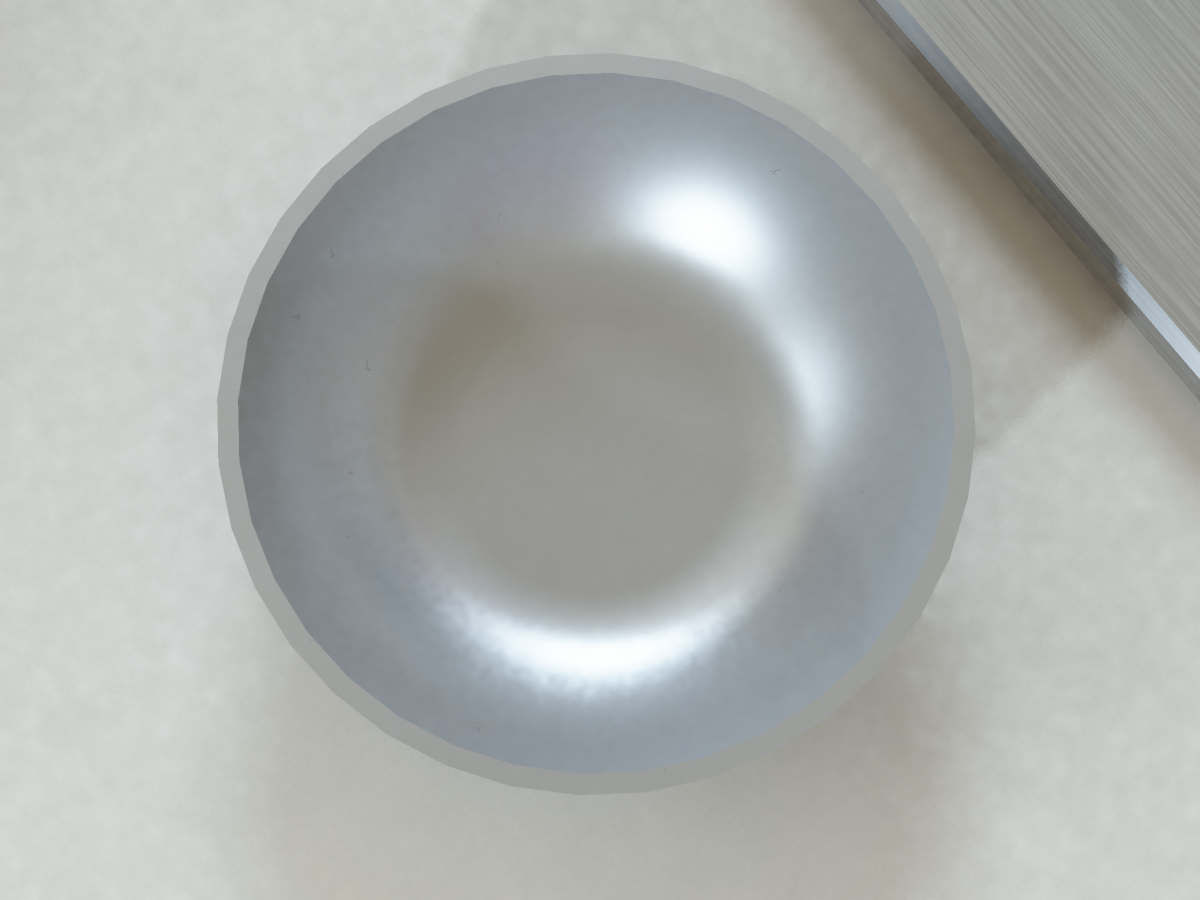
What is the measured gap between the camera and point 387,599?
1.590 feet

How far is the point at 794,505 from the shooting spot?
1.617ft

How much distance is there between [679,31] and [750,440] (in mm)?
67

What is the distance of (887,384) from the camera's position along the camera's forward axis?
485 millimetres

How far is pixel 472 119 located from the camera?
1.587ft

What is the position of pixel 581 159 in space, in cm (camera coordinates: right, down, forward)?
(-0.3, -4.3, 49.3)

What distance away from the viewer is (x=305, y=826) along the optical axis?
0.489 meters

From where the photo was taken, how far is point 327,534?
483mm

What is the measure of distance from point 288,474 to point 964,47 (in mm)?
121

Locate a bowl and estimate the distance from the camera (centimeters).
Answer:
[595, 424], 49.7 centimeters

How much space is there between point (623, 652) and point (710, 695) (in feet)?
0.056

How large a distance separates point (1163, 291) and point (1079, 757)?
0.071 meters

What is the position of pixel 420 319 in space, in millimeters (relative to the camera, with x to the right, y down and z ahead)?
(-27, -20, 497)

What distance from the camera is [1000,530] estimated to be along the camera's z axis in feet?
1.633

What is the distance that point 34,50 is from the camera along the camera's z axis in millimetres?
514
